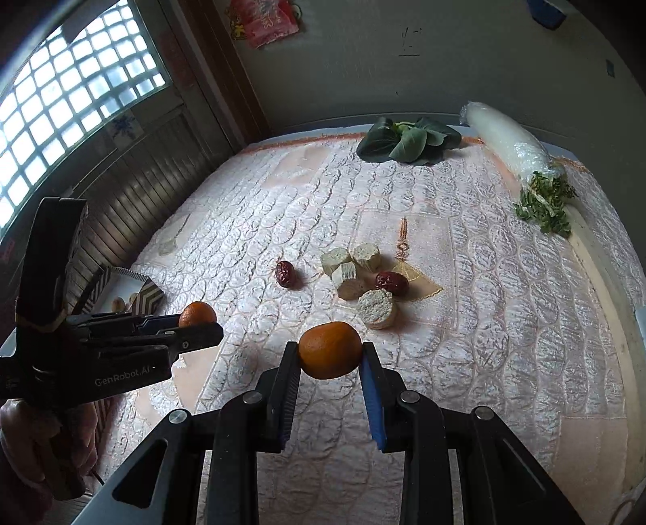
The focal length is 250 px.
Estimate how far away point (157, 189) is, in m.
0.46
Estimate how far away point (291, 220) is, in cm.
30.1
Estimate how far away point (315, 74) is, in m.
0.48
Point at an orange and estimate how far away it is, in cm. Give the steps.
Pixel: (330, 352)
Edge pixels: (299, 356), (362, 344)
Span in the image = sqrt((362 - 299)**2 + (356 - 344)**2) = 64 px
Actual span ~ 3.0 cm
Distance from the camera = focal length * actual span / span in the image = 250 * 3.0 / 64 = 11.7 cm
